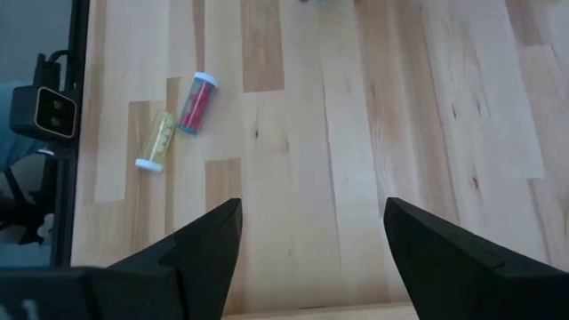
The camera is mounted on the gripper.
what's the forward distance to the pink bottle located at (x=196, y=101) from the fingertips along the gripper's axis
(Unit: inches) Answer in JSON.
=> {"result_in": 8.3}
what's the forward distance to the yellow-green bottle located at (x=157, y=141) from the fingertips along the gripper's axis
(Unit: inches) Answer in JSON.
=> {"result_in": 7.7}
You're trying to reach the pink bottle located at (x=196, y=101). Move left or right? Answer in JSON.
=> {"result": "left"}
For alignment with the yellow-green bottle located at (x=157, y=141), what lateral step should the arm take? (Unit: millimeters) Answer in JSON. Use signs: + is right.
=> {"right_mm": -148}
